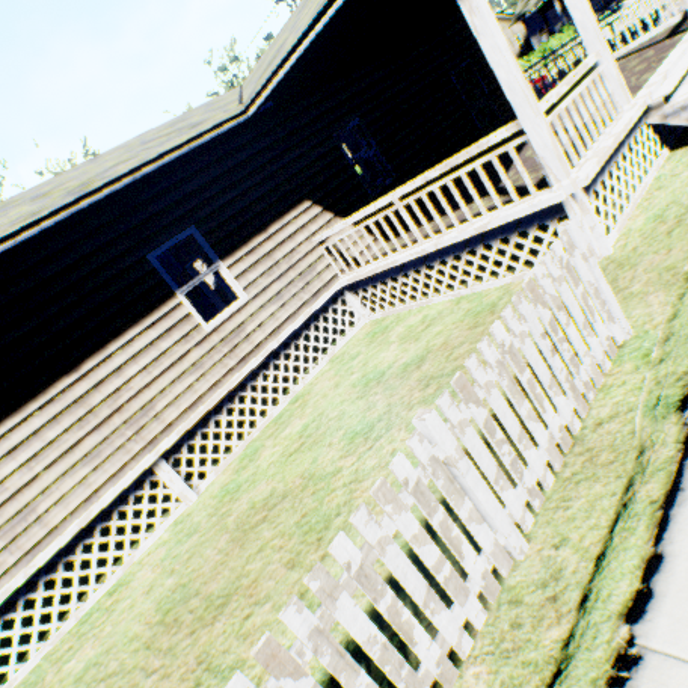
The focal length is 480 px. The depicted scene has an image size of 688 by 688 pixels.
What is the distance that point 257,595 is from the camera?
480 centimetres

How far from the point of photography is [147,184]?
794cm

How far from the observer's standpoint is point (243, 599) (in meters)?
4.86

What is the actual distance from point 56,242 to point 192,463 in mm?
4727

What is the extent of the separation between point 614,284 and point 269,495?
16.3 feet

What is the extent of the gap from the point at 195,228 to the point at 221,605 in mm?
5930

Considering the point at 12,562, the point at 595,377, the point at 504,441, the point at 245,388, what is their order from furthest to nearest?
1. the point at 245,388
2. the point at 12,562
3. the point at 595,377
4. the point at 504,441

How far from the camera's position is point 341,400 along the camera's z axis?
25.0 ft

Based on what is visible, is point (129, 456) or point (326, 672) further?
point (129, 456)

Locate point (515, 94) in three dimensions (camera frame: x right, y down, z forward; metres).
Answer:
(1.99, -2.93, 5.69)

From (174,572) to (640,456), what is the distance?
5.51m

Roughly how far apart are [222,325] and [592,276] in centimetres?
589

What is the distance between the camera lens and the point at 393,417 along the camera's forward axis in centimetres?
617

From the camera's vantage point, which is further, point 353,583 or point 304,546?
point 304,546

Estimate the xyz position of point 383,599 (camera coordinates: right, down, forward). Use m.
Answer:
(0.21, 1.41, 2.68)

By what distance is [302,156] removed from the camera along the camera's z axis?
32.4ft

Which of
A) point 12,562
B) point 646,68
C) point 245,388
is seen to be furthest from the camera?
point 646,68

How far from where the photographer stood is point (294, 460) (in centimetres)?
681

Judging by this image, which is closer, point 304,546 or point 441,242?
point 304,546

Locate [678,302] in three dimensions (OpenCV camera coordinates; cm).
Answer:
(312, -39, 464)

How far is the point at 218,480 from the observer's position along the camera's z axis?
7.91 m

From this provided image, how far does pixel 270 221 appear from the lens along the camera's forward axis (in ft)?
30.3

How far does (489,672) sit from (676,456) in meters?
1.82
